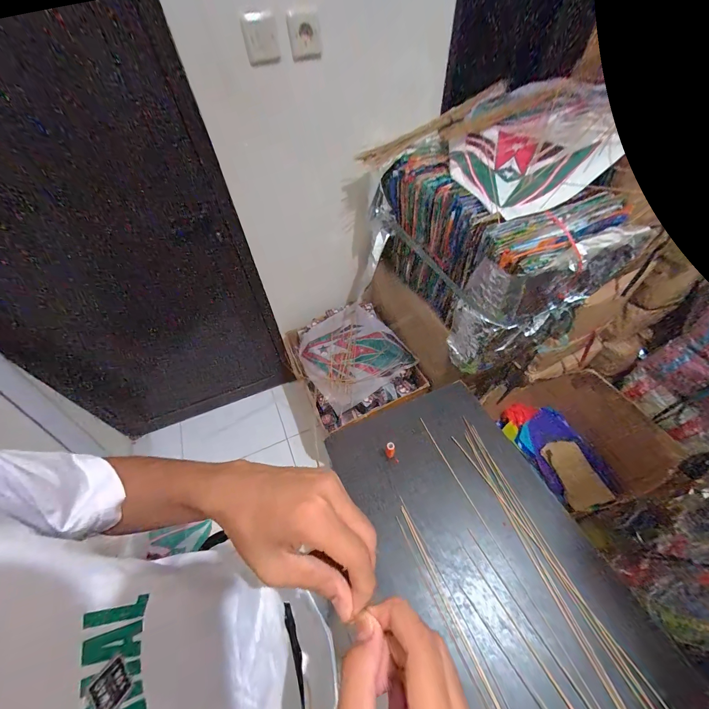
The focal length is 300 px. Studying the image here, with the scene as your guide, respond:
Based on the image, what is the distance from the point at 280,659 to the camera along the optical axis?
29.5cm

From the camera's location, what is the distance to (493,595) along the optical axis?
0.529 meters

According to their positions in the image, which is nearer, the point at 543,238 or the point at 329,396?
the point at 543,238

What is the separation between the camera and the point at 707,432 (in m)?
1.072

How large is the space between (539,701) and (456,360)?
703 mm

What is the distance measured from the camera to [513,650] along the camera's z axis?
1.590ft

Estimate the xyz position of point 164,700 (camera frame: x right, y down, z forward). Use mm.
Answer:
(-113, 206, 177)

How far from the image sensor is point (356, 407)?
1147mm

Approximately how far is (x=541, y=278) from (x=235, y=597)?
0.736m

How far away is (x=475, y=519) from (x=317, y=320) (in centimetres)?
98.4

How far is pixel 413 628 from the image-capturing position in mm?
184

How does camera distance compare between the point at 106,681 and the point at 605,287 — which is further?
the point at 605,287

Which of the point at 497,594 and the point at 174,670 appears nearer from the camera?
the point at 174,670

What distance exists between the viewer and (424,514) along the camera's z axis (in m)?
0.609

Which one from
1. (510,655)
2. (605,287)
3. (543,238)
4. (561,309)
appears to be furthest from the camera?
(605,287)

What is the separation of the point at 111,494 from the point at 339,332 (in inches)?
41.24

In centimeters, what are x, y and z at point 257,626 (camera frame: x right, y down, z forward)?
(-9.4, 26.3, 28.8)

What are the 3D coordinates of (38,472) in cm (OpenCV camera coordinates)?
(-26.2, 9.8, 24.8)

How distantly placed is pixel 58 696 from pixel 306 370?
1043 mm

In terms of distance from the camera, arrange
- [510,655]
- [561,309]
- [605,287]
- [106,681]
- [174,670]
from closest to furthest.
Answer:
[106,681], [174,670], [510,655], [561,309], [605,287]

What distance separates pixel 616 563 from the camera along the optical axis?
2.885 feet

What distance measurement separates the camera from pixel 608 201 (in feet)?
2.244

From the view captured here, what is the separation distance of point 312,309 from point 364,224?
415 millimetres
